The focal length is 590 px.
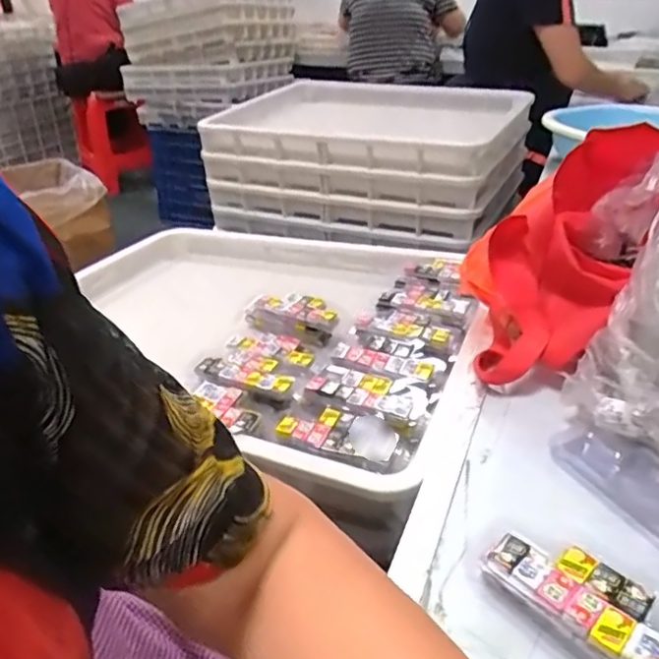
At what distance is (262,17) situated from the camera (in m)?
2.200

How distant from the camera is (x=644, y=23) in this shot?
2004mm

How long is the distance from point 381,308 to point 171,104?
1802 mm

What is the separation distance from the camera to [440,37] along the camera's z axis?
2.067 metres

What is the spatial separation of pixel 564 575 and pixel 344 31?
7.667ft

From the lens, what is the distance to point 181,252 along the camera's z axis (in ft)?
3.596

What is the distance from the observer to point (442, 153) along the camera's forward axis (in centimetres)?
103.9

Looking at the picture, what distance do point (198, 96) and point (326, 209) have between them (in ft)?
3.949

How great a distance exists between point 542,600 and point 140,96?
93.75 inches

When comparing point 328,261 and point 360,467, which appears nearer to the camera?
point 360,467

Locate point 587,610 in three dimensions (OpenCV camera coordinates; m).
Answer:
(0.147, 0.160, 0.339)

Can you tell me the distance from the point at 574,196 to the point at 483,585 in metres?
0.382

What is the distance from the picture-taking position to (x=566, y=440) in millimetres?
492

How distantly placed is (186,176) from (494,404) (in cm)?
217.7

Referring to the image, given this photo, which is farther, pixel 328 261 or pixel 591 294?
pixel 328 261

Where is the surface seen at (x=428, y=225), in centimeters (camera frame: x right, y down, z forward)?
(18.5, -19.4, 110.8)

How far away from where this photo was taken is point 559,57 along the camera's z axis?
1.362 meters

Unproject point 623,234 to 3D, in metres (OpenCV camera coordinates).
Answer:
(0.277, -0.090, 0.560)

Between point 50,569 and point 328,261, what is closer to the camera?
point 50,569

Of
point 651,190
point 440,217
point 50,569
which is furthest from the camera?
point 440,217

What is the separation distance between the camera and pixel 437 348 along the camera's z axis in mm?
694

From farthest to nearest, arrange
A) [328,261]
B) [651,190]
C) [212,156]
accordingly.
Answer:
[212,156], [328,261], [651,190]

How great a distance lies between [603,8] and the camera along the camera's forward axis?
6.616 ft
